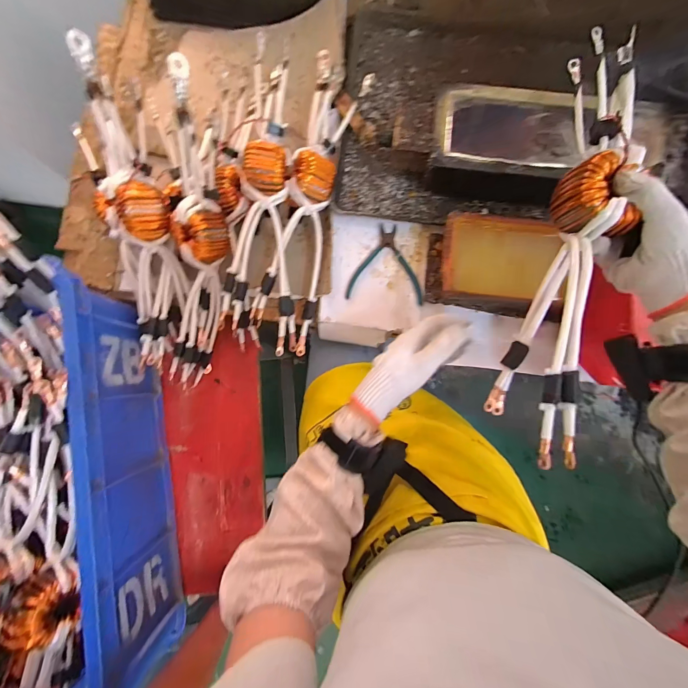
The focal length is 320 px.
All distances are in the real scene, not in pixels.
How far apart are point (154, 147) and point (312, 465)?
2.098 feet

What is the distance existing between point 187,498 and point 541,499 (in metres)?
1.391

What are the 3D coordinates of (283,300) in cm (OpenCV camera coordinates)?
(-9.4, -6.8, 49.5)

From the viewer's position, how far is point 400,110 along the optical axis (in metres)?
0.510

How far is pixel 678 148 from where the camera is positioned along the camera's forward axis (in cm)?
48.4

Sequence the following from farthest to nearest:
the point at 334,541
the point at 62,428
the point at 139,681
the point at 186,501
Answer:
the point at 186,501, the point at 139,681, the point at 62,428, the point at 334,541

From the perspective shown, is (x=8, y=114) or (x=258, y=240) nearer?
(x=258, y=240)

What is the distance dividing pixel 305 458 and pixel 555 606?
0.776 feet

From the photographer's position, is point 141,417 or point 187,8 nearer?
point 141,417

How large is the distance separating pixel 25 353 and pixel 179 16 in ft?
2.367

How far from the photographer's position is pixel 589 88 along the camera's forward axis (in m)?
0.363

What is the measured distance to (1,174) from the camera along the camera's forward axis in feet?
3.550

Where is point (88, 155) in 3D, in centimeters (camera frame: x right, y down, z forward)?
(-44.8, -33.1, 56.3)

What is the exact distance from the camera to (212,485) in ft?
1.902

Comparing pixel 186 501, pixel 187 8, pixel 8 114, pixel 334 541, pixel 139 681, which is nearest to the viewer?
pixel 334 541

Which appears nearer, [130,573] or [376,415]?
[376,415]

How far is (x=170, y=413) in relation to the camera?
1.941 feet

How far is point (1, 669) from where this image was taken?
1.280ft

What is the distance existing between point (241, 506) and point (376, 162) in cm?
66.1

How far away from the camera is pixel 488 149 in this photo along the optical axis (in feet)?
3.788

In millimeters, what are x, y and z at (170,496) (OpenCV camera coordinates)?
(-308, 270, 571)

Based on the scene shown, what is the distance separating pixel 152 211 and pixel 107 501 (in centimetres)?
41.3

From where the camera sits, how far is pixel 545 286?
36.4cm
